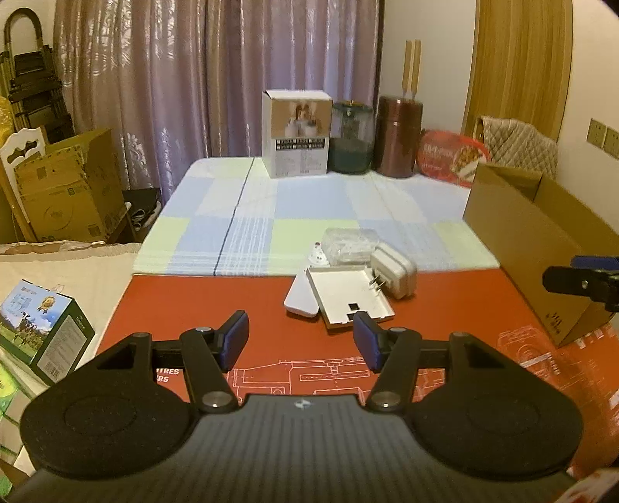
- i need the depth for point (382,462)
Answer in centimetres.
- Roughly 4.1 centimetres.
- Which of point (491,62) and point (337,352) is at the greater distance from the camera?
- Point (491,62).
- Which has the lower depth value, point (359,176) or point (171,37)?
- Point (359,176).
- Guess how far point (351,60) is from the lens. Answer in centimetres.
- Roughly 129.3 centimetres.
- What's the camera's distance to point (300,20), in centimetres?
- Roughly 111.5 centimetres.
